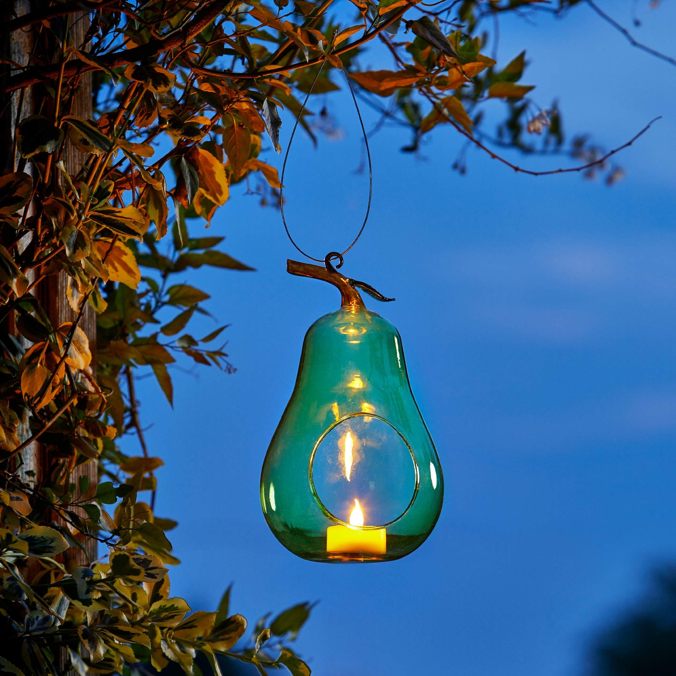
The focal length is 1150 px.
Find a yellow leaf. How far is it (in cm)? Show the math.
Pixel: (385, 80)
Edge pixels: (353, 79), (419, 78)
Span in pixels = √((419 − 353)² + (79 − 78)²) = 66 px
Actual span ≈ 5.0 cm
Depth = focal length × actual span / span in pixels = 1150 × 5.0 / 66 = 87.1 cm
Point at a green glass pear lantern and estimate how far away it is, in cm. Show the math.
Pixel: (349, 440)
Edge pixels: (336, 254), (355, 560)
Span in pixels = √((355 − 336)² + (560 − 254)²) = 307 px
Actual span ≈ 19.1 cm
Depth = focal length × actual span / span in pixels = 1150 × 19.1 / 307 = 71.5 cm
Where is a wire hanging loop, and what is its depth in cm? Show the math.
Pixel: (370, 174)
Edge pixels: (323, 263), (336, 56)
Span in pixels = √((336 − 323)² + (263 − 56)²) = 207 px
Actual span ≈ 13.8 cm
Depth = focal length × actual span / span in pixels = 1150 × 13.8 / 207 = 76.7 cm
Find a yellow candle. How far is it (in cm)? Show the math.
Pixel: (355, 537)
Edge pixels: (326, 534), (386, 539)
Span in pixels = √((386 − 326)² + (539 − 534)²) = 60 px
Actual span ≈ 3.7 cm
Depth = focal length × actual span / span in pixels = 1150 × 3.7 / 60 = 70.9 cm
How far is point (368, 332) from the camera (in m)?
0.744
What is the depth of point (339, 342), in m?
0.741
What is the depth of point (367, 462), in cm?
71.5
